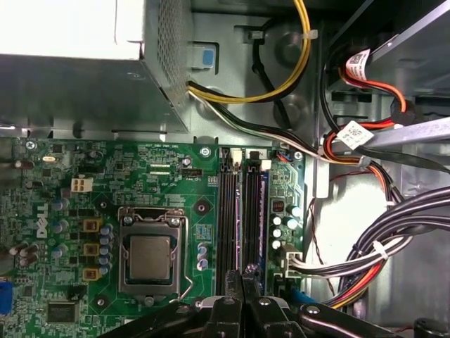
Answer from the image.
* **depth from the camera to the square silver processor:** 20.9 centimetres
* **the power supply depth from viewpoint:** 9.8 centimetres
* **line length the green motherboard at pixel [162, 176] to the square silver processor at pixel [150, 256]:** 6.1 centimetres
